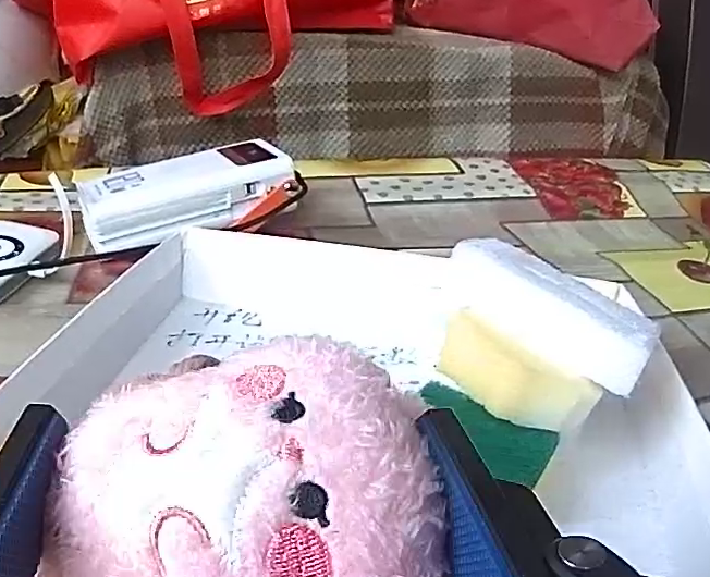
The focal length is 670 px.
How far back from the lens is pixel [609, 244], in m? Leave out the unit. 0.512
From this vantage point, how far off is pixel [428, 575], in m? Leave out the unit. 0.092
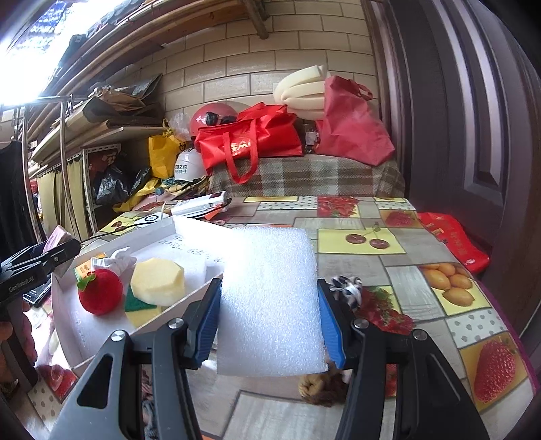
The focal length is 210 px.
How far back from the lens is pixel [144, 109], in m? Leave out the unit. 0.867
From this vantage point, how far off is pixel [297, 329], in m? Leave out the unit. 0.092
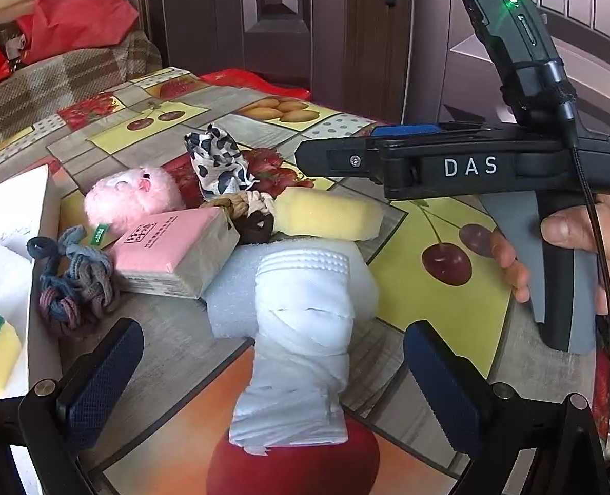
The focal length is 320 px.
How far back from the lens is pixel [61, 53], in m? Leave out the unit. 0.451
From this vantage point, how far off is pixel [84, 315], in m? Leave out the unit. 0.136
